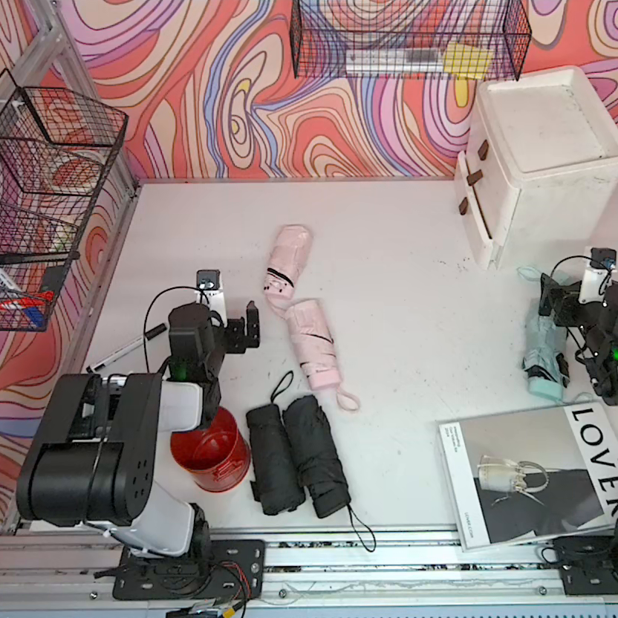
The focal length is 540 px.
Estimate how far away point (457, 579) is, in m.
0.747
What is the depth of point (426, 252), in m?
1.108
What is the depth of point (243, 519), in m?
0.800
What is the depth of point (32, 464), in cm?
45.6
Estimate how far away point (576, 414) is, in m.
0.855
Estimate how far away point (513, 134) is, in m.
0.974
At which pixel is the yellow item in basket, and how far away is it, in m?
(459, 56), 0.920 m
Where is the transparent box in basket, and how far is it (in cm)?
(410, 60), 83.8 cm
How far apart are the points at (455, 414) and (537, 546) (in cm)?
21.2
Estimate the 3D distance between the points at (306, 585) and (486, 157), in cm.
73.8
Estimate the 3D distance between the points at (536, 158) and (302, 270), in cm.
48.1
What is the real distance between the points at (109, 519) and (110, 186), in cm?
89.9
